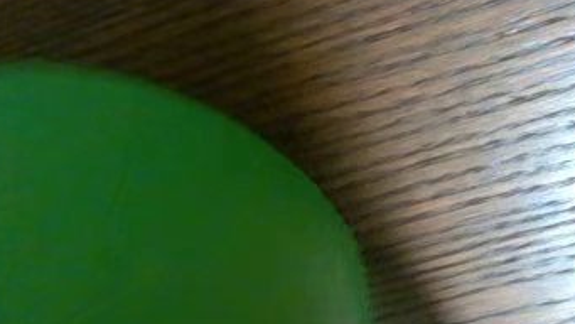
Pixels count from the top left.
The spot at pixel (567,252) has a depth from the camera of 8.4 centimetres.
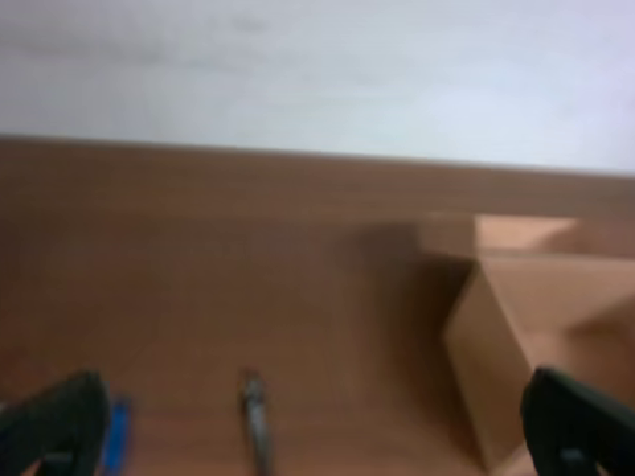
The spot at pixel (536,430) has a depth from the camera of 8.9 centimetres.
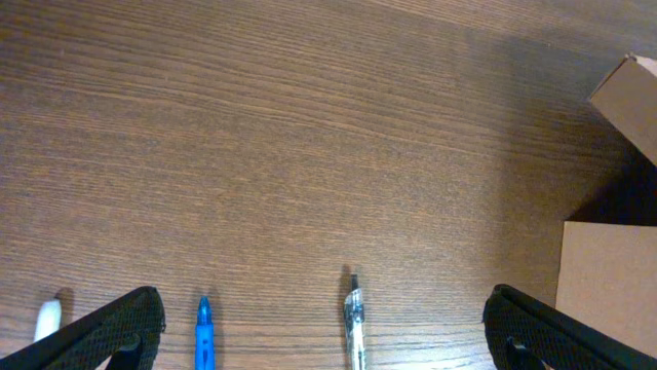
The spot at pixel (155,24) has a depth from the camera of 22.8 centimetres.
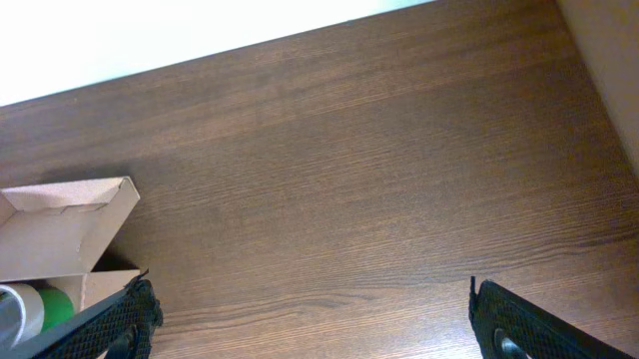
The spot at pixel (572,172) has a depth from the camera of 44.2 centimetres.
